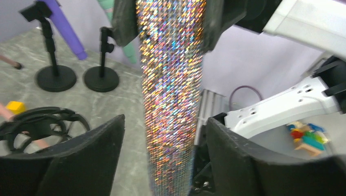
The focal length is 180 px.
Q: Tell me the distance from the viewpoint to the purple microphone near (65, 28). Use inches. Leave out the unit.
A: 16.3
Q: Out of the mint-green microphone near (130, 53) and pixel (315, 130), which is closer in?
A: mint-green microphone near (130, 53)
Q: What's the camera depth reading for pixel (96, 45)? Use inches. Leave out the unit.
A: 27.8
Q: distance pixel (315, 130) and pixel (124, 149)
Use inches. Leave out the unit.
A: 29.1
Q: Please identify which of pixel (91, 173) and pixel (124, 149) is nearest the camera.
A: pixel (91, 173)
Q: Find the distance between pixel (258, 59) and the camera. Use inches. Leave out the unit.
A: 23.3
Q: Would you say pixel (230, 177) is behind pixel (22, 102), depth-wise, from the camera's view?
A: no
